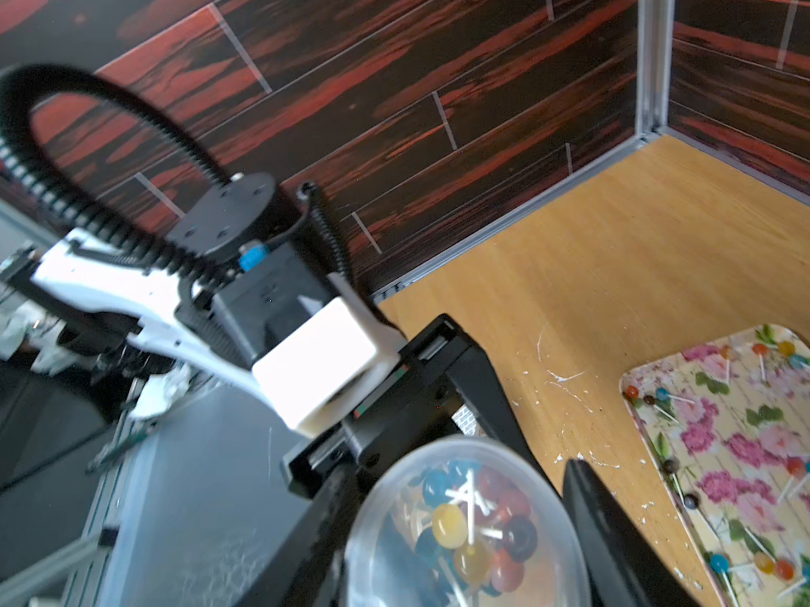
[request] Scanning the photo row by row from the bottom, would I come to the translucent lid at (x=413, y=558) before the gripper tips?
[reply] Yes.
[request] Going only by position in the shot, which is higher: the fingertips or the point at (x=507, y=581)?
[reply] The fingertips are higher in the shot.
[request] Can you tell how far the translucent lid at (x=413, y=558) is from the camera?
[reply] Measured from the camera, the translucent lid at (x=413, y=558) is 0.074 metres away.
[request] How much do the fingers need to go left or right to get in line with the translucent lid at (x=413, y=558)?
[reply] In the left-right direction, the translucent lid at (x=413, y=558) is displaced from the claw by 0.008 metres to the left.
